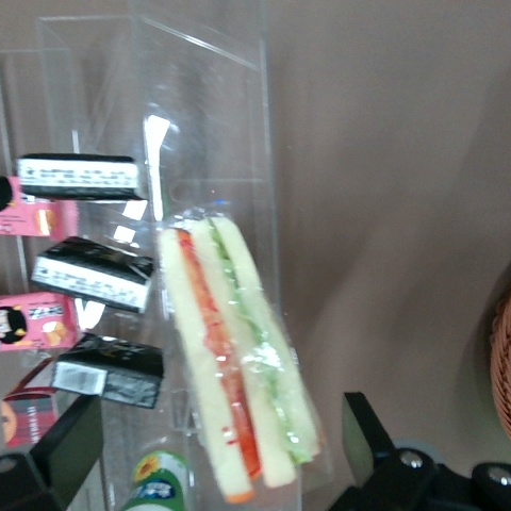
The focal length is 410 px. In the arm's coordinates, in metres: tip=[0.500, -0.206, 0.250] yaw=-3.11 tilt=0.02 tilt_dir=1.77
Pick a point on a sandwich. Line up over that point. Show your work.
Sandwich: pixel (237, 363)
Spot straight below the gripper: (231, 354)
Error right in the picture ≈ 0.003 m
Error up in the picture ≈ -0.004 m
Picture right, in the arm's axes = (cos(yaw), sin(yaw)) = (cos(-3.11), sin(-3.11)) = (-1.000, -0.032)
Picture up, in the arm's axes = (-sin(yaw), cos(yaw)) = (0.032, -1.000)
Move = error right × picture right + error up × picture up = 0.003 × (-1.000, -0.032) + (-0.004) × (0.032, -1.000) = (-0.003, 0.004) m
Goal = tip + move = (0.500, -0.206) + (-0.003, 0.004) = (0.497, -0.202) m
Distance to move = √((-0.003)² + 0.004²) = 0.005 m
Lined up before moving (within 0.02 m)? 0.005 < 0.02, so yes
